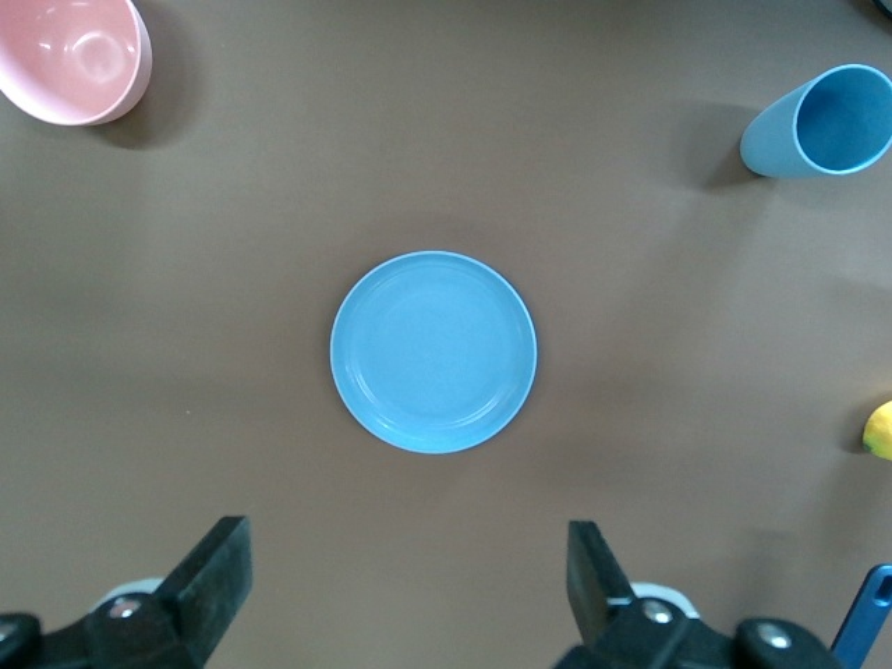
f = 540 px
The straight-line distance between the blue plate @ [432, 335] and the blue cup @ [828, 126] is 0.394 m.
The estimated width of the blue plate is 0.200 m.
